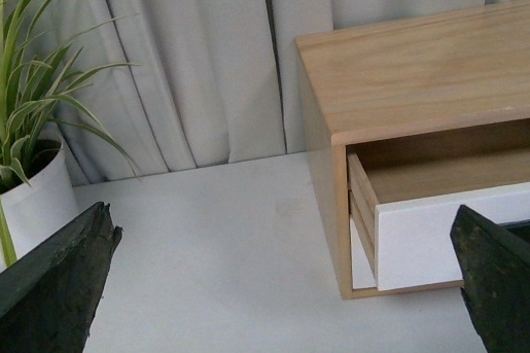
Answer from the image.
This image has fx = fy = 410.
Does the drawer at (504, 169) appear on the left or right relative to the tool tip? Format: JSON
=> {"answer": "right"}
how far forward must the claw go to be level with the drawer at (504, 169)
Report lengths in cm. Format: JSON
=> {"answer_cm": 24.4}
